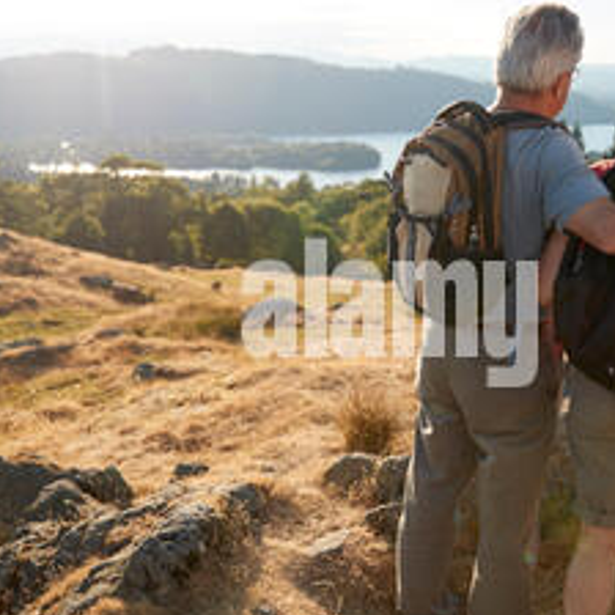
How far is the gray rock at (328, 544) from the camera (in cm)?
482.4
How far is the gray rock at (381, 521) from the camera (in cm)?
514.8
